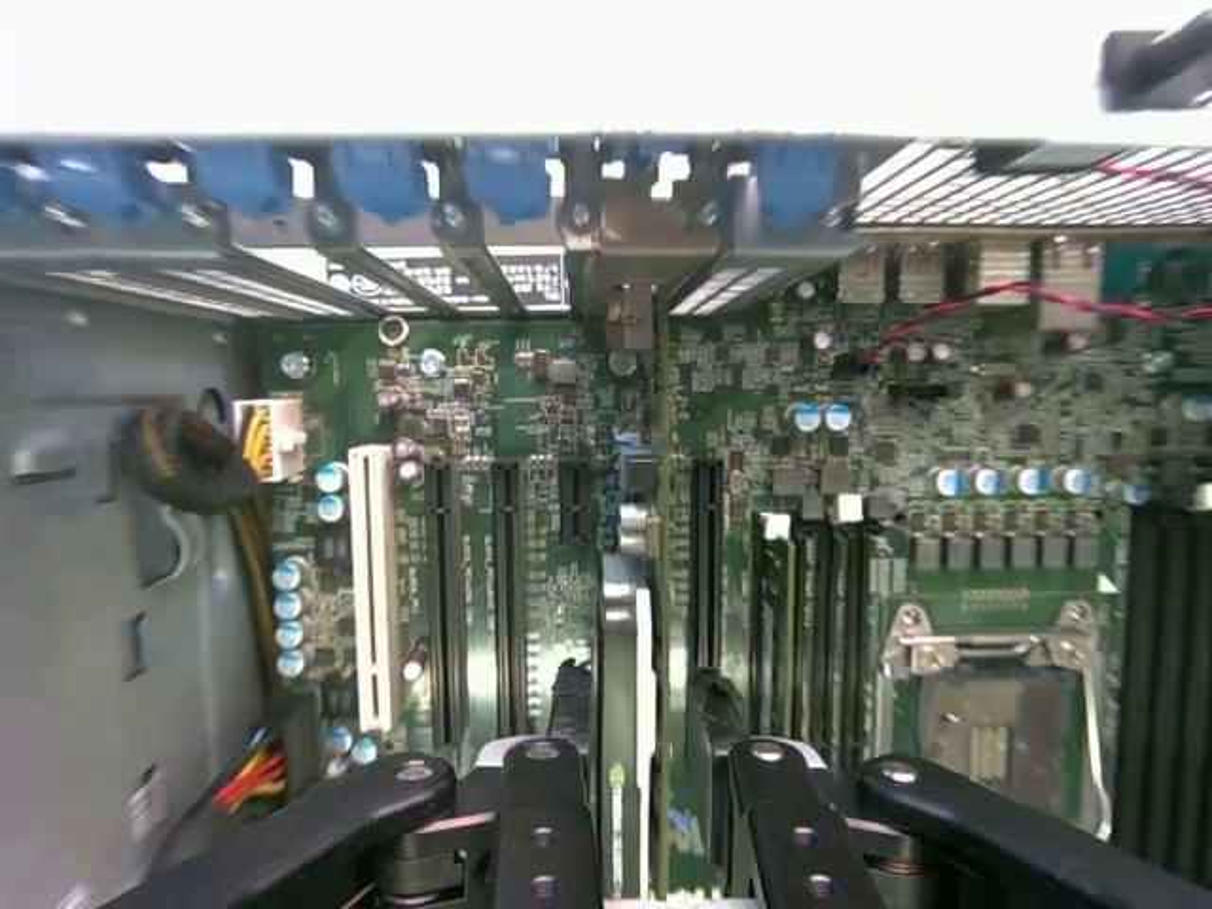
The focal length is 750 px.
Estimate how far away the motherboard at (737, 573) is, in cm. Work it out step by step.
Real span ≈ 27.1 cm
Edges: (280, 634), (1128, 522)
Span in the image = sqrt((1128 - 280)^2 + (634 - 522)^2) = 855 px
Distance from the camera = focal length * real span / span in the image = 750 * 27.1 / 855 = 23.8 cm
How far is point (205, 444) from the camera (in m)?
0.184
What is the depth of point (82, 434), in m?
0.157
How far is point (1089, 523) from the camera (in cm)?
24.0
